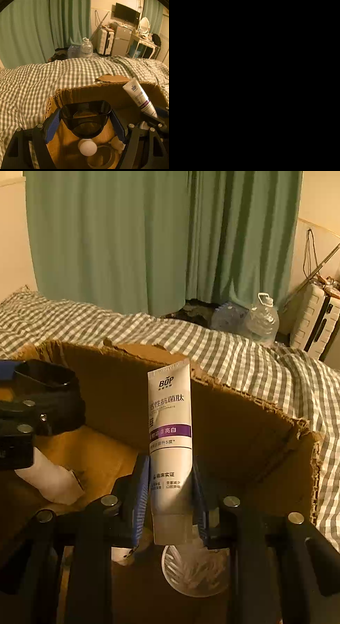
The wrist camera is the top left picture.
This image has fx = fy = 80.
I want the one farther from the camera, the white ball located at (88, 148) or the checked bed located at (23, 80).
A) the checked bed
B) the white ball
A
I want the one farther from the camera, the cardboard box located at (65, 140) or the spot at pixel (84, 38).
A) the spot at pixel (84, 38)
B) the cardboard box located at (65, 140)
A
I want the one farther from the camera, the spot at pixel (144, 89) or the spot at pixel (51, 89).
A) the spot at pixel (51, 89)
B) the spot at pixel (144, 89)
A
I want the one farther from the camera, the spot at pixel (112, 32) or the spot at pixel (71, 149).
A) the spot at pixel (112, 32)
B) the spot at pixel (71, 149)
A
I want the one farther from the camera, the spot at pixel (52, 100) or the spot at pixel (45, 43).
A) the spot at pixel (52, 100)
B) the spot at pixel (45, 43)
B
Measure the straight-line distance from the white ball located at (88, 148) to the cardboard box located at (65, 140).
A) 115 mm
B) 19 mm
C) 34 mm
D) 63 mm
A
